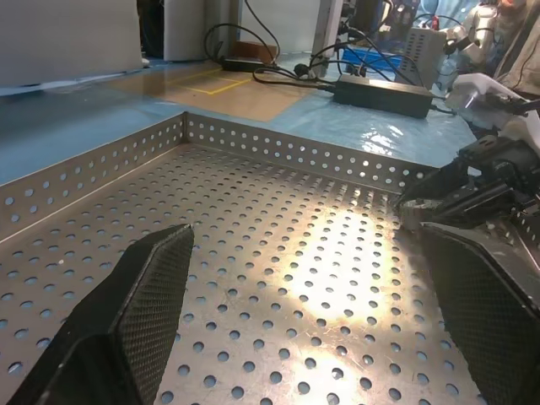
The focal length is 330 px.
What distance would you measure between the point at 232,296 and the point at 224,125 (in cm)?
25.3

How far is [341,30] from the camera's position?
0.902 m

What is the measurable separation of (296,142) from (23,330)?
0.304m

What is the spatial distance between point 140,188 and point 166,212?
0.165ft

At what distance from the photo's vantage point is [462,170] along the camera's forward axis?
28.8 cm

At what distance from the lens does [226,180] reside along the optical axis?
35.7 centimetres

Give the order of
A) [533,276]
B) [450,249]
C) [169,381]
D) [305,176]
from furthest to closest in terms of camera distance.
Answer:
[305,176], [169,381], [450,249], [533,276]

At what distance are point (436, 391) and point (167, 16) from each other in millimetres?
924

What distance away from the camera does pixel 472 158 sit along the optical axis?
27.1 cm

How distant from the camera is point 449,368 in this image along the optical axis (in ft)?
0.591

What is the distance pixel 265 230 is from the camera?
27.9cm

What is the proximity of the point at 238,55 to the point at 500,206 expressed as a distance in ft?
3.018

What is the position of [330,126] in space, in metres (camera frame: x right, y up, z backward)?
(0.103, 0.132, -0.558)

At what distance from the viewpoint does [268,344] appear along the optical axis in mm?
182

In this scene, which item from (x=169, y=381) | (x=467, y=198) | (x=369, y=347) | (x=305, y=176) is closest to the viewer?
(x=169, y=381)

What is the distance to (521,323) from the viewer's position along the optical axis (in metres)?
0.061

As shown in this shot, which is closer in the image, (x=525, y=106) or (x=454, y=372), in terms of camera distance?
(x=454, y=372)

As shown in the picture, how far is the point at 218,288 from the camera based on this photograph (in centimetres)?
21.5

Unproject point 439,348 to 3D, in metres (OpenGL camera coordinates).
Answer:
(0.099, -0.084, -0.189)

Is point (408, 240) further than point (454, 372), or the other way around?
point (408, 240)

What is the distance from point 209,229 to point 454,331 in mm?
213

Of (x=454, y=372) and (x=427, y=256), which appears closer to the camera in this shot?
(x=427, y=256)

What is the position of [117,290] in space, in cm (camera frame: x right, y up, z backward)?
(-3.0, -1.7, -6.5)
